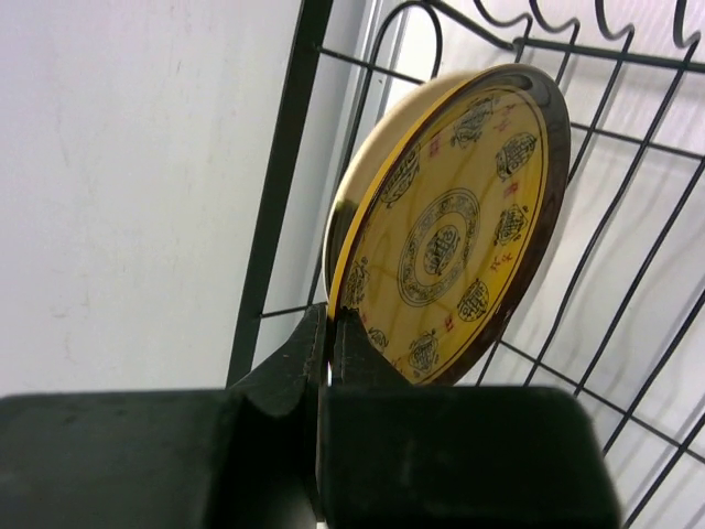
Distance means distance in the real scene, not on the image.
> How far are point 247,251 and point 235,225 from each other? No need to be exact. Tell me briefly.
Roughly 3 centimeters in a straight line.
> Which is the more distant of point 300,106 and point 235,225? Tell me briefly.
Point 235,225 is further.
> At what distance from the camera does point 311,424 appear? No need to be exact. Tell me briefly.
Close to 8 centimeters.
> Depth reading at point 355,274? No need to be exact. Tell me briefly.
Close to 15 centimeters.
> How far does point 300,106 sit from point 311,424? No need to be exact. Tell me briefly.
Roughly 14 centimeters in a straight line.
